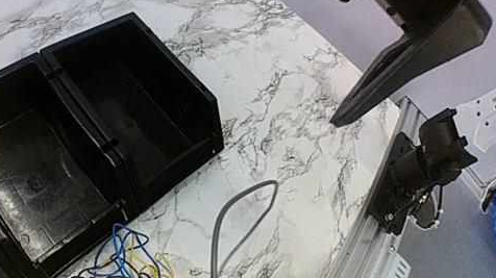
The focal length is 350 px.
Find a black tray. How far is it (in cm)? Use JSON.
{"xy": [149, 106], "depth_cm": 41.2}
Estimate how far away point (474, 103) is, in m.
0.373
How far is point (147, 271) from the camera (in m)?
0.312
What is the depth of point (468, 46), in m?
0.121
